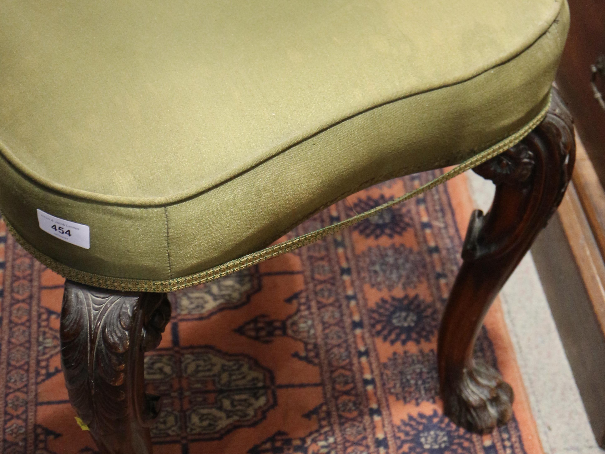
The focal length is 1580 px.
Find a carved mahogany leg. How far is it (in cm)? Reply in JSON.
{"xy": [496, 260], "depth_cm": 144.3}
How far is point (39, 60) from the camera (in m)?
1.22
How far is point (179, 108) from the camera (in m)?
1.19
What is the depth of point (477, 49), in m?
1.25
